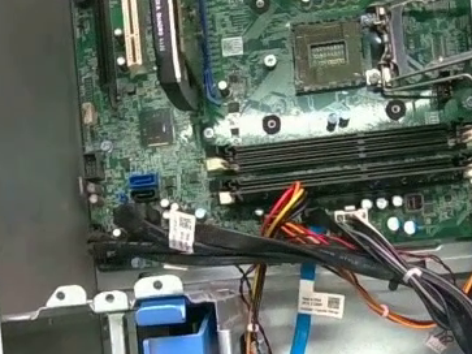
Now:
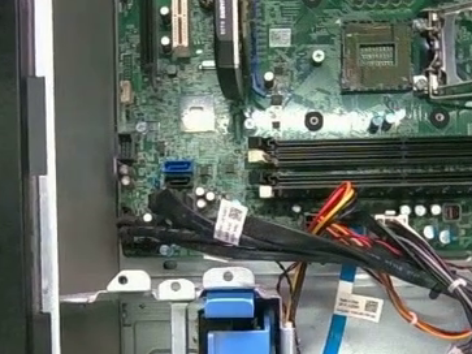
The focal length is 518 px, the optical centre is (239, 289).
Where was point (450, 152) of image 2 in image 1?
[408, 143]
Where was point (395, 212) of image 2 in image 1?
[355, 207]
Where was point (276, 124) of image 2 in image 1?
[235, 130]
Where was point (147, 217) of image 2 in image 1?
[116, 232]
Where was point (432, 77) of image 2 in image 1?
[384, 70]
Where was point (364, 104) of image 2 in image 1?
[320, 103]
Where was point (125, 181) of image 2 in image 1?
[93, 199]
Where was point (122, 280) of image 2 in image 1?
[60, 296]
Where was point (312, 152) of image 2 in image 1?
[271, 155]
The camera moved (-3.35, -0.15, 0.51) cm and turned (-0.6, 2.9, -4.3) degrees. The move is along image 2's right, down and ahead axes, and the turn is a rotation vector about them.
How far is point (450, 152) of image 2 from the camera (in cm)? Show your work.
In image 1: (408, 143)
Lens distortion: small
With the camera's turn undone = (408, 143) rotated by (0.6, -2.9, 4.3) degrees = (390, 151)
Parallax in x = 390 − 450 = -60 px
Pixels from centre = 390 − 239 = 151 px
Depth = (focal length × move right − pixels from centre × move ahead) / parallax = (518 × (-3.35) − 151 × 0.51) / (-60) = (-1735.3 − 77.01) / (-60) = -1812.31 / (-60) = 30.2 cm
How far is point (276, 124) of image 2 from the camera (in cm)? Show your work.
In image 1: (235, 130)
Lens distortion: small
With the camera's turn undone = (235, 130) rotated by (0.6, -2.9, 4.3) degrees = (221, 123)
Parallax in x = 221 − 276 = -55 px
Pixels from centre = 221 − 239 = -18 px
Depth = (focal length × move right − pixels from centre × move ahead) / parallax = (518 × (-3.35) − (-18) × 0.51) / (-55) = (-1735.3 − (-9.18)) / (-55) = -1726.12 / (-55) = 31.4 cm
